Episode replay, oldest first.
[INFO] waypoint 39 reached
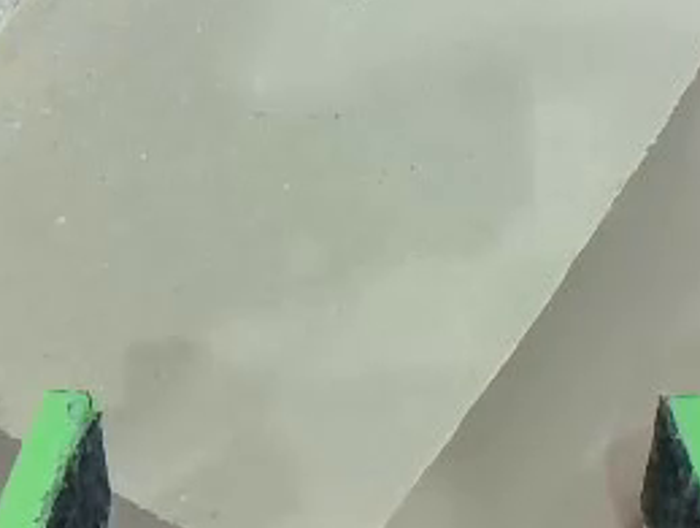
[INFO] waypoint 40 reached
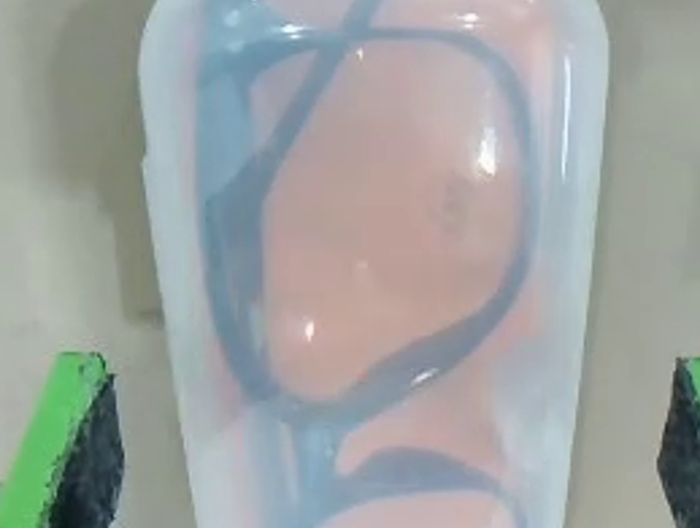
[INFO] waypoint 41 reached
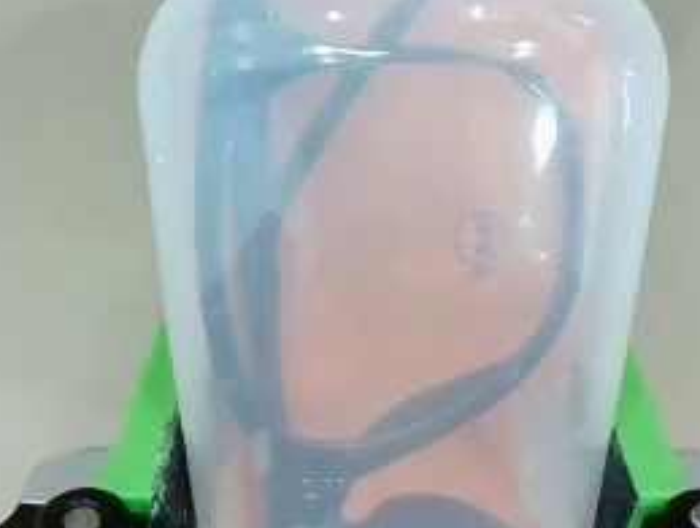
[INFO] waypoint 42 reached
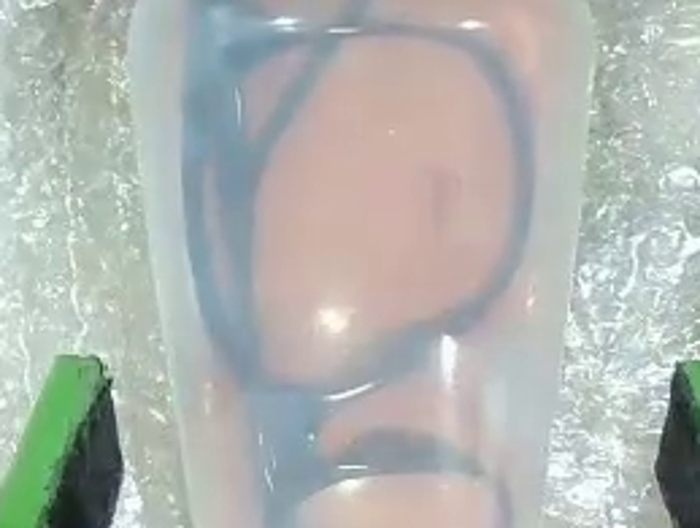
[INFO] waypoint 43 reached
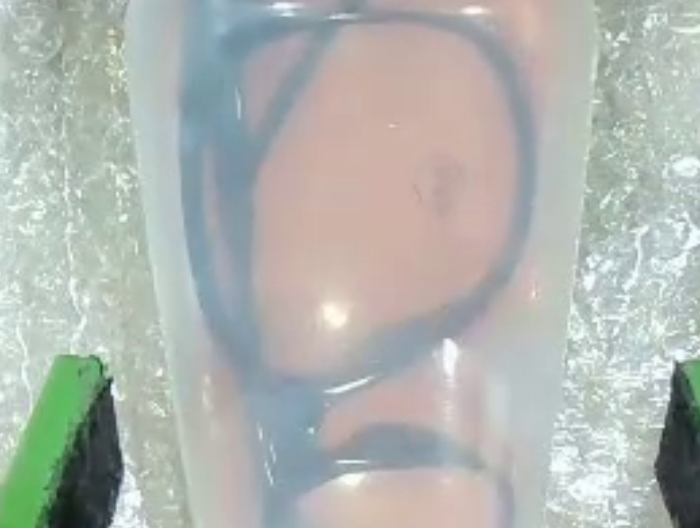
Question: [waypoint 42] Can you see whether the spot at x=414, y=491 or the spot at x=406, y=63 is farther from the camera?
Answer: The spot at x=414, y=491, it's more distant.

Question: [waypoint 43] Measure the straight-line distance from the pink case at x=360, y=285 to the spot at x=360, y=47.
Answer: Estimated: 4cm.

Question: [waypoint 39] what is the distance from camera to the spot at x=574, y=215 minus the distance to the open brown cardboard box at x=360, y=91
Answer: The gap is 4cm.

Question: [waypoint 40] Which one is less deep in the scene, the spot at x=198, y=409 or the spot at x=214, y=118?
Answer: The spot at x=214, y=118, it seems.

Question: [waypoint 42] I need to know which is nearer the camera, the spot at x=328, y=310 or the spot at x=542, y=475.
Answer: The spot at x=328, y=310, by the look of it.

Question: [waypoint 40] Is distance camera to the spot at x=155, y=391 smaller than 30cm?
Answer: Yes.

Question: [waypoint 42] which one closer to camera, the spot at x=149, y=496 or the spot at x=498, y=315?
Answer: The spot at x=498, y=315 is closer to the camera.

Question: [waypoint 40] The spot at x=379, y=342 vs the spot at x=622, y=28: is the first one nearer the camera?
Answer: No.

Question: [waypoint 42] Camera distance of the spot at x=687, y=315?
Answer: About 17cm.

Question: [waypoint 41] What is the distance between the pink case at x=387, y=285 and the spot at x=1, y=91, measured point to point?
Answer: About 12cm apart.

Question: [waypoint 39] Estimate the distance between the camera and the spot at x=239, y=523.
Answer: It's 19cm away.

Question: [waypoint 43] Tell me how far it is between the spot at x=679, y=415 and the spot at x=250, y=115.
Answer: They're about 7cm apart.

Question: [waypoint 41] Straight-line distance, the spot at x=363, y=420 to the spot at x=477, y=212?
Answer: approx 3cm

